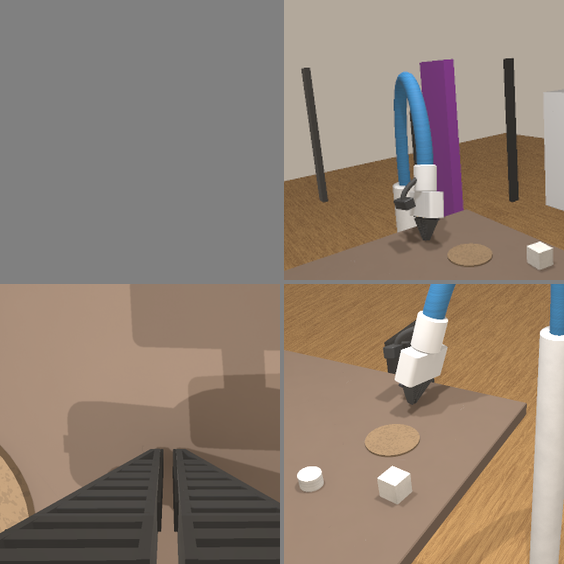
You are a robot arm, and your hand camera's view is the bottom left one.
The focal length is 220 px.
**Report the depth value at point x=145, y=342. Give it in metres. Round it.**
The camera is 0.09m from point x=145, y=342.

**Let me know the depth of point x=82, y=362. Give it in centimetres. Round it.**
10cm or so.

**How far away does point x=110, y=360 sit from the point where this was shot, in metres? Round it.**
Depth: 0.10m.

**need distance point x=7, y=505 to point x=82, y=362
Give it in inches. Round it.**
4in

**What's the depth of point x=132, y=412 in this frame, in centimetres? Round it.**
10cm.

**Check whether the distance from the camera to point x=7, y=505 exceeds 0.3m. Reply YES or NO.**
NO

